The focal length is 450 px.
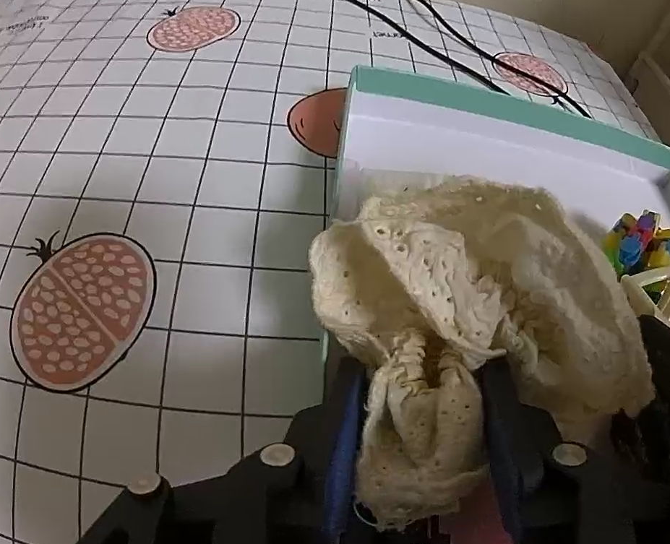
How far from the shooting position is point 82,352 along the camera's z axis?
0.146m

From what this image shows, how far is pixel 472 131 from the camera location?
23.0cm

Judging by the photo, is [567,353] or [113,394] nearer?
[567,353]

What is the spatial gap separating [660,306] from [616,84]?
1.004 feet

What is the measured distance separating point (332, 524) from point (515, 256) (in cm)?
8.1

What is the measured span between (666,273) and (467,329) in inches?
4.47

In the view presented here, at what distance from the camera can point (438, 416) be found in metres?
0.097

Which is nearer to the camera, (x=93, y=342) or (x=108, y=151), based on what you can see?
(x=93, y=342)

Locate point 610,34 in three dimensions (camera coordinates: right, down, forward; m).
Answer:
(0.310, -0.283, 0.391)

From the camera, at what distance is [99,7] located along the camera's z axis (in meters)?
0.278

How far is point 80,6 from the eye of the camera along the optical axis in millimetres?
279

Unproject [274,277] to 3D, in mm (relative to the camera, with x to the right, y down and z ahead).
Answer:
(-24, 2, 175)

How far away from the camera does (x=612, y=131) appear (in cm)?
22.1

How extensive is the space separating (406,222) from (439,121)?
0.447ft

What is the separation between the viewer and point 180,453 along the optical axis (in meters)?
0.134

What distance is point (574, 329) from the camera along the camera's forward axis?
10.2cm

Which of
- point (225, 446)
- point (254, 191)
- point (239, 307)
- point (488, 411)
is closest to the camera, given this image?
point (488, 411)

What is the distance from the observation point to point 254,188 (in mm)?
198

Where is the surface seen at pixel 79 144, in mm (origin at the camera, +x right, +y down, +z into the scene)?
(-138, -63, 199)

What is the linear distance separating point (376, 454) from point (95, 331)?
4.56 inches

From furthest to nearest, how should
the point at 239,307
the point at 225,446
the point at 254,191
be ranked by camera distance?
1. the point at 254,191
2. the point at 239,307
3. the point at 225,446

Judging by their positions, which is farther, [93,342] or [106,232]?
[106,232]

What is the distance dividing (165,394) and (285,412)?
43 mm
